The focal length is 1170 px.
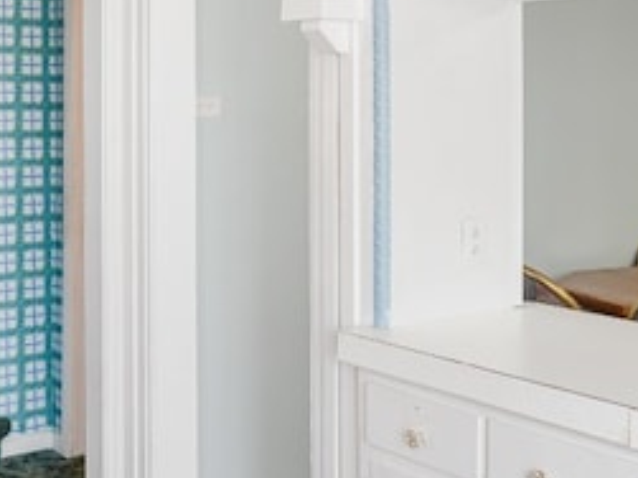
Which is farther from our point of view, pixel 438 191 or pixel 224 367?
pixel 224 367

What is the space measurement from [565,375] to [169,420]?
1724mm

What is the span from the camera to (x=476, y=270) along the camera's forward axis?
2724mm

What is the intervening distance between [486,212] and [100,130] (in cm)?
133

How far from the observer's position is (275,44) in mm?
3824

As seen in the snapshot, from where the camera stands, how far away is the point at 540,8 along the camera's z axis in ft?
15.6

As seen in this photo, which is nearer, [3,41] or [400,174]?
[400,174]

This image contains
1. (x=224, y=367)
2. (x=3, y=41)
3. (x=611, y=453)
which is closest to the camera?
(x=611, y=453)

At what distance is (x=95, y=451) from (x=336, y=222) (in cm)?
138

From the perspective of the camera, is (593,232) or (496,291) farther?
(593,232)

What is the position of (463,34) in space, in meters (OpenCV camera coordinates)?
(0.33, -0.47, 2.63)

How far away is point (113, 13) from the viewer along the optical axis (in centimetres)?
347

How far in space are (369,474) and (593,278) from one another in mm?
2286

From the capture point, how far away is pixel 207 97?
3.63 m

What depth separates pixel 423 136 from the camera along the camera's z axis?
2606 mm

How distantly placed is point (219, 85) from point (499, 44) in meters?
1.23

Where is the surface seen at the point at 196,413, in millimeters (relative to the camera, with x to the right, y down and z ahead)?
(-372, 532, 3643)

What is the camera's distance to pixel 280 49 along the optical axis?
3.84m

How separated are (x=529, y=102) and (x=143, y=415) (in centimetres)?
216

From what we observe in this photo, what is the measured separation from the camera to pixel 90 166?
3.57 m

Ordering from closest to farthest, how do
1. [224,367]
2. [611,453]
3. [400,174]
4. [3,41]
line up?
[611,453]
[400,174]
[224,367]
[3,41]

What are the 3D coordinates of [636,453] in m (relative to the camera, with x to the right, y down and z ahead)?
(0.51, 0.35, 1.89)

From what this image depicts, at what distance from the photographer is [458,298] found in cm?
269
